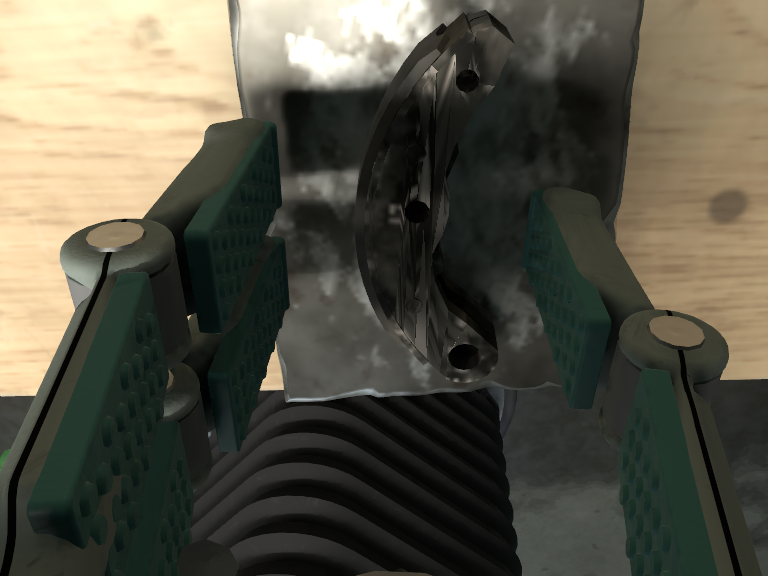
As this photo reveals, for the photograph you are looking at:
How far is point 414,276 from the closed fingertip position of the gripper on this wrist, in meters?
0.02

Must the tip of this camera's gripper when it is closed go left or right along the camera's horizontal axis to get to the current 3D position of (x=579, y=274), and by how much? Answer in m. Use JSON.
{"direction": "right", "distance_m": 0.029}

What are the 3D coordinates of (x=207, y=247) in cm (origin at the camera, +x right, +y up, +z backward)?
(-2.5, 0.6, -9.7)

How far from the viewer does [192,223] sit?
98 millimetres

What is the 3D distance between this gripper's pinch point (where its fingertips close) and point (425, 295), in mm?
26

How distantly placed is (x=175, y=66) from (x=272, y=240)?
72 mm

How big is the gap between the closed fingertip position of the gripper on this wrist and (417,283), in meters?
0.02

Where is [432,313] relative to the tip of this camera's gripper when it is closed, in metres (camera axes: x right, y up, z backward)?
(0.008, -0.011, -0.027)

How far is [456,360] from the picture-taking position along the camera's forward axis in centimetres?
17.1

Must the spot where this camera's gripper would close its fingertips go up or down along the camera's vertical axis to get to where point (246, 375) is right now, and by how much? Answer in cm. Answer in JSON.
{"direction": "down", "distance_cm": 2.0}

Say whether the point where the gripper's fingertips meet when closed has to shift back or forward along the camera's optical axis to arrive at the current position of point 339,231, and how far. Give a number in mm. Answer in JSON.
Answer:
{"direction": "forward", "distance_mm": 34}

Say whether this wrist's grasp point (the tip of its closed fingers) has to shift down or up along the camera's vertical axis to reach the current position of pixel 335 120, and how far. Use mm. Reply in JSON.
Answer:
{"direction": "up", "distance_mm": 33}

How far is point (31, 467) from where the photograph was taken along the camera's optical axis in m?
0.06

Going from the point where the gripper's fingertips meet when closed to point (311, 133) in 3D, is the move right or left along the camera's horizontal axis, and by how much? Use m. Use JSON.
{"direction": "left", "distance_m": 0.020}

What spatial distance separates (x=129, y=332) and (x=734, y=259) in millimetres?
193

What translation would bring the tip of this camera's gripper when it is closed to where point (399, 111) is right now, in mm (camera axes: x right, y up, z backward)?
(-1, 30, -1)

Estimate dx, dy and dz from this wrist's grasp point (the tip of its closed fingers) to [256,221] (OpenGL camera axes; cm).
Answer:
(-2.7, 0.7, 0.8)

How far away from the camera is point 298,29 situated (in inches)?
5.56

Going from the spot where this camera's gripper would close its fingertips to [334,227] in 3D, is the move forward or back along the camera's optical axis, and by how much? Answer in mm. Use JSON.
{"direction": "forward", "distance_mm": 33}

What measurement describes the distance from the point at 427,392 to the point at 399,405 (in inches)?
28.23
